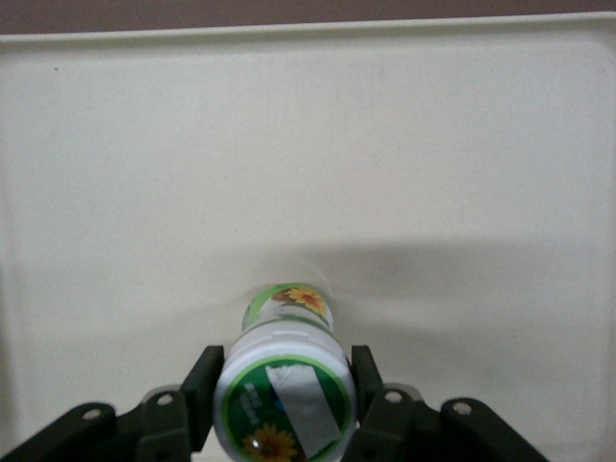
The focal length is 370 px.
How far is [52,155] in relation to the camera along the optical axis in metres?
0.21

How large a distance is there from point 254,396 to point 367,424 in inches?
2.05

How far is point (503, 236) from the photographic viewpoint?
0.711ft

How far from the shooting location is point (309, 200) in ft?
0.70

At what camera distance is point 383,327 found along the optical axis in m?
0.22

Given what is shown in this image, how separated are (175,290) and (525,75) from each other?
23.5cm

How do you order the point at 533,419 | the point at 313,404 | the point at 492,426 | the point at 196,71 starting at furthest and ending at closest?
1. the point at 533,419
2. the point at 196,71
3. the point at 313,404
4. the point at 492,426

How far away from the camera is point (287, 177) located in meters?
0.21

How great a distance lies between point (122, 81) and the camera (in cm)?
20.5

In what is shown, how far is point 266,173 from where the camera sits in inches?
8.32

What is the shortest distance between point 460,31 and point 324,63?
7.7cm

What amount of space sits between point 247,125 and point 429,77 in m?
0.10

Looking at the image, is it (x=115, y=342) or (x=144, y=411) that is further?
(x=115, y=342)

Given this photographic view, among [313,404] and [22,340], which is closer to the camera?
[313,404]

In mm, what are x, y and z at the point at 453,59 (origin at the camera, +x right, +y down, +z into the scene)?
(79, -96, 205)

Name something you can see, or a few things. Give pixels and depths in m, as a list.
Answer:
- green gum (286,409): 0.129 m
- tray (290,144): 0.210 m

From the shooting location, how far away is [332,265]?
218 millimetres

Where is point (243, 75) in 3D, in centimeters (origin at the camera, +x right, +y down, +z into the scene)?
(-3.8, -8.7, 20.5)
